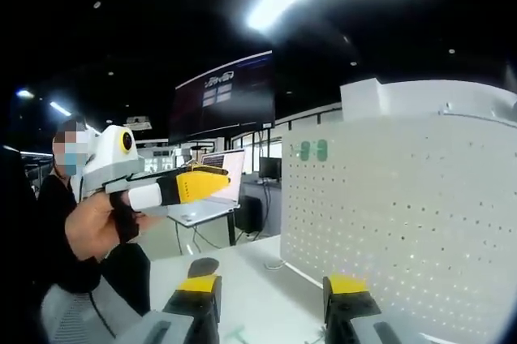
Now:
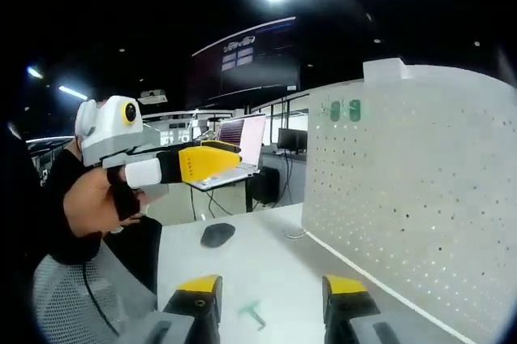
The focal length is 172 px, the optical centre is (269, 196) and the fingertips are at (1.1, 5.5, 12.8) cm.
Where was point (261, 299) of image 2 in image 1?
[246, 324]
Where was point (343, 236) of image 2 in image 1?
[318, 265]
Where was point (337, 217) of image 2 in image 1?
[312, 247]
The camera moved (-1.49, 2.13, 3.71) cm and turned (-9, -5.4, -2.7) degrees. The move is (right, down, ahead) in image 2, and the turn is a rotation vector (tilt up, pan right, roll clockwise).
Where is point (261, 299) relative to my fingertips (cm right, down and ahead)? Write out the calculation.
Same point in image 1: (246, 324)
Lens distortion: too large to triangulate
Depth ≈ 25.1 cm
Right of the camera ≈ -1.3 cm
Down from the camera ≈ 17.1 cm
From the fingertips = (right, down, depth) - fingertips = (-1.3, 17.1, 25.1) - (1.1, 5.5, 12.8) = (-2.4, 11.6, 12.3) cm
Is that point where the fingertips would close? no
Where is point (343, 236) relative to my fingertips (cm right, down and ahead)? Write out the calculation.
Same point in image 1: (318, 265)
Lens distortion: too large to triangulate
Depth ≈ 34.0 cm
Right of the camera ≈ 16.0 cm
Down from the camera ≈ 8.5 cm
From the fingertips = (right, down, depth) - fingertips = (16.0, 8.5, 34.0) - (1.1, 5.5, 12.8) = (14.9, 3.0, 21.2) cm
Is that point where the fingertips would close? no
